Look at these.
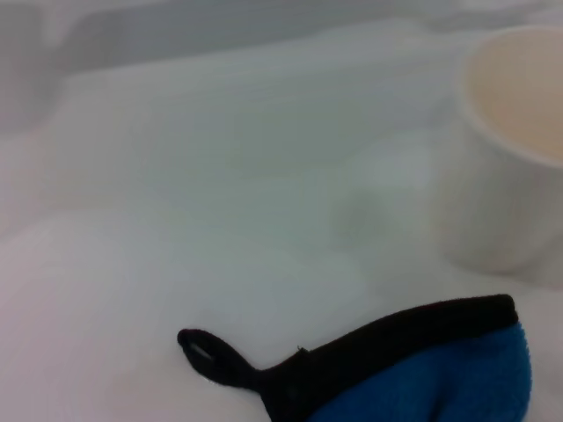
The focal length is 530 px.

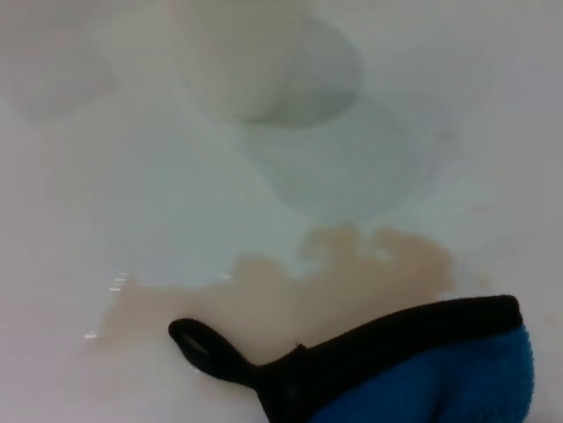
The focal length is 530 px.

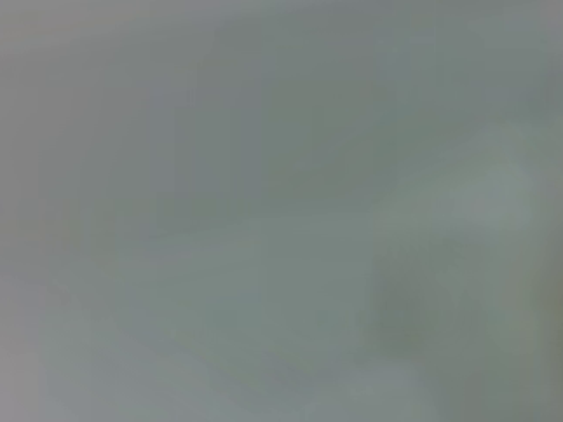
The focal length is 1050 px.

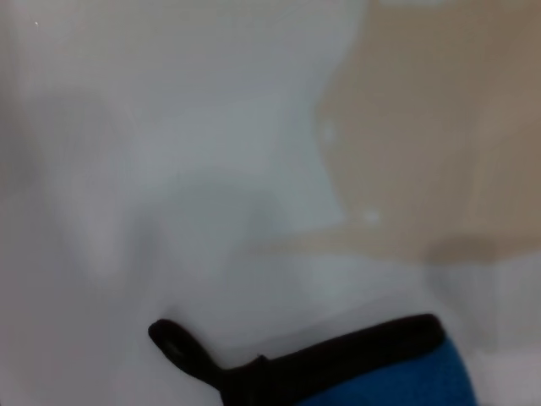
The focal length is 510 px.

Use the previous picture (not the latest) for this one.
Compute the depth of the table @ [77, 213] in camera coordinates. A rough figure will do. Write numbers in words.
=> Twenty-six centimetres
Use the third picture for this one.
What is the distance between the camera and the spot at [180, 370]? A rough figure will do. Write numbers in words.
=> Twenty-three centimetres
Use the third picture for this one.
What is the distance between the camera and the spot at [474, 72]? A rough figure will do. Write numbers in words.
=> Twenty-nine centimetres
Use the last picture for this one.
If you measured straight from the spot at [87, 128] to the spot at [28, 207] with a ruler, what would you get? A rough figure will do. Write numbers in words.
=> Five centimetres
